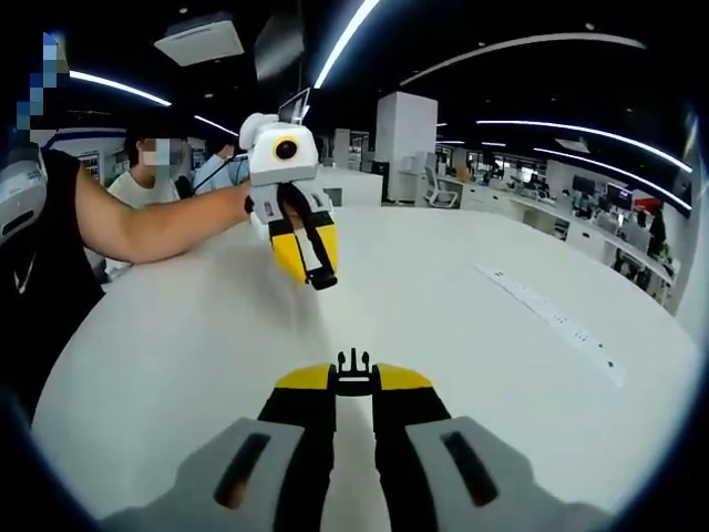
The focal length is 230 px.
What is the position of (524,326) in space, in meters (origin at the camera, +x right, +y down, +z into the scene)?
(0.190, 0.069, 0.203)

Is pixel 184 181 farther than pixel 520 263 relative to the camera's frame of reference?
Yes

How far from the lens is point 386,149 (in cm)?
458.9

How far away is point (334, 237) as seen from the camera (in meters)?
0.214

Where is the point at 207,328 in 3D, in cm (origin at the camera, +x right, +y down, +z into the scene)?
(-13.9, 6.2, 18.7)

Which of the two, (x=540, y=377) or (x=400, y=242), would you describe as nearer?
(x=540, y=377)

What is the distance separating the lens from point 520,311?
0.745ft

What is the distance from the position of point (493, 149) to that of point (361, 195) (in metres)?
4.866

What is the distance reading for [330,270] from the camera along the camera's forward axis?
0.647 feet

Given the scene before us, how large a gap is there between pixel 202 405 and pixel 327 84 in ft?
17.936

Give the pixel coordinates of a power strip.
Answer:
[555,321]

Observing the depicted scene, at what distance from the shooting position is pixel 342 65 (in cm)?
306.0

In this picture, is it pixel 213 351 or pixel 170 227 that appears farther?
pixel 170 227

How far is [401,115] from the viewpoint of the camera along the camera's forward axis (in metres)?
4.040

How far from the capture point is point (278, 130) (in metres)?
0.201

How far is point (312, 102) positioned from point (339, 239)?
19.581 feet

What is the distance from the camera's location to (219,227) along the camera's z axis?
1.026ft

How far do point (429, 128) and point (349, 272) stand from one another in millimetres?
5172
